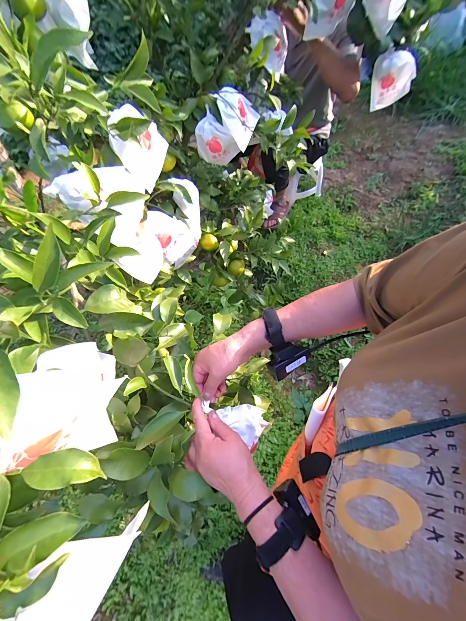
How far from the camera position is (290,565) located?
295mm

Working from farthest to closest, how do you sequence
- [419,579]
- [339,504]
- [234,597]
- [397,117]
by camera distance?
[397,117]
[234,597]
[339,504]
[419,579]

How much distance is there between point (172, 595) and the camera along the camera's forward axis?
0.871 meters

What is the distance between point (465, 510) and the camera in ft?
0.594

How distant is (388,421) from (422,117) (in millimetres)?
2592

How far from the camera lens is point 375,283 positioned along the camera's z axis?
36.1cm

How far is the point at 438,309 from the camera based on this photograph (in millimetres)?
246

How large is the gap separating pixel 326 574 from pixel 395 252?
4.791 ft

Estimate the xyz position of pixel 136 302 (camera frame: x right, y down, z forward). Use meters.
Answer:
(-0.239, -0.019, 0.667)

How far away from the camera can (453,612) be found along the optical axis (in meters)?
0.158

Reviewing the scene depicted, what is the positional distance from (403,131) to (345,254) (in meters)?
1.222

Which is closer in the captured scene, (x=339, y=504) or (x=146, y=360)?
(x=339, y=504)

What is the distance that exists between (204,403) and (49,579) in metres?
0.285

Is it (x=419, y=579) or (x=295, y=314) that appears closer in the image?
(x=419, y=579)

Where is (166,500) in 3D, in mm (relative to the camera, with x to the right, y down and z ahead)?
(-97, 275, 386)

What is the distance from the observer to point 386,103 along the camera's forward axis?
102.6 centimetres

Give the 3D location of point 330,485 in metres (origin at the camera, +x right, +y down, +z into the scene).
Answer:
(0.101, 0.181, 0.275)

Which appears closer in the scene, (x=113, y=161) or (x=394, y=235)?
(x=113, y=161)

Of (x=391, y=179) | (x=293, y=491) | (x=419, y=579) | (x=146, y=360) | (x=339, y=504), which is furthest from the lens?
(x=391, y=179)

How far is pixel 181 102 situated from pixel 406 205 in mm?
1390

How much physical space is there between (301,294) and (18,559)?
132.5 centimetres

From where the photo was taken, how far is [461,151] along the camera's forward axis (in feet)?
5.668

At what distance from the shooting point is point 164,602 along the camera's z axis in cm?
86.6
